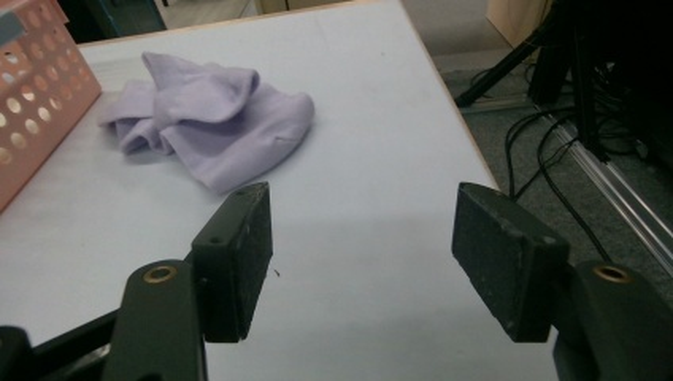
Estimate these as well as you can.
(1) Can you tell me which is farther away, the spot at pixel column 105, row 23 or the spot at pixel column 248, row 119? Answer in a sentence.
Solution: When the spot at pixel column 105, row 23 and the spot at pixel column 248, row 119 are compared by camera distance, the farther is the spot at pixel column 105, row 23.
(2) Depth ordering question: the spot at pixel column 602, row 137 in front of the spot at pixel column 75, row 191 relative to the camera?
Solution: No.
(3) Give the depth of the spot at pixel column 515, row 127 relative to the camera. (in centimetres) Answer in a sentence.
Solution: The camera depth at the spot at pixel column 515, row 127 is 117.5 centimetres.
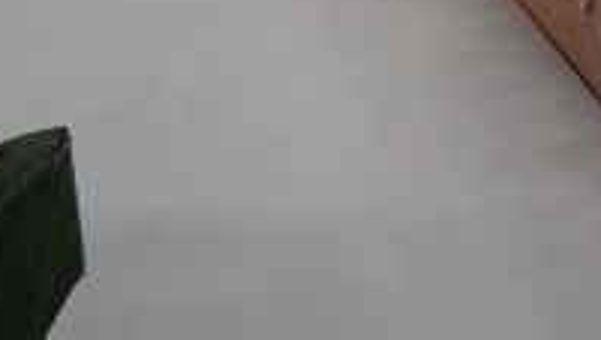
(4) Can you tell me which is farther away, the spot at pixel column 410, row 58 or the spot at pixel column 350, row 230? Answer in a sentence.
Solution: When the spot at pixel column 410, row 58 and the spot at pixel column 350, row 230 are compared by camera distance, the farther is the spot at pixel column 410, row 58.
(5) Depth ordering question: the spot at pixel column 566, row 139 in front of the spot at pixel column 488, row 272 relative to the camera?
Solution: No.
(6) Give the depth of the spot at pixel column 410, row 170 relative to the camera. (in centimetres) Answer in a sentence.
Solution: The camera depth at the spot at pixel column 410, row 170 is 18.2 centimetres.
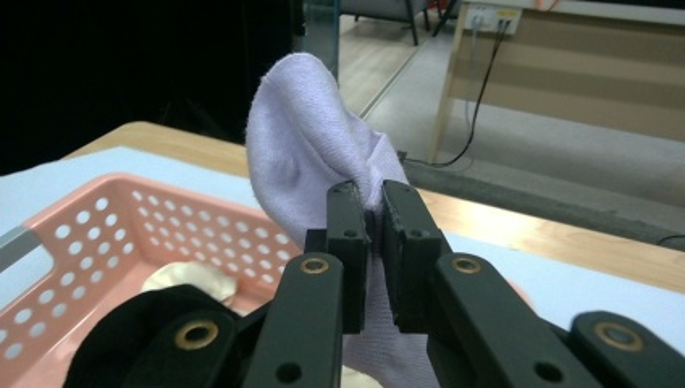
(7) Can you tell me which is farther away, the spot at pixel column 65, row 243 or the spot at pixel column 579, row 42? Answer in a sentence.
Solution: When the spot at pixel column 65, row 243 and the spot at pixel column 579, row 42 are compared by camera distance, the farther is the spot at pixel column 579, row 42.
(8) Depth ordering question: the spot at pixel column 511, row 314 in front of the spot at pixel column 28, row 325 relative to the camera?
Solution: Yes.
(9) Give the depth of the spot at pixel column 396, row 102 relative to the camera. (in centimetres) Answer in a sentence.
Solution: The camera depth at the spot at pixel column 396, row 102 is 206.2 centimetres.
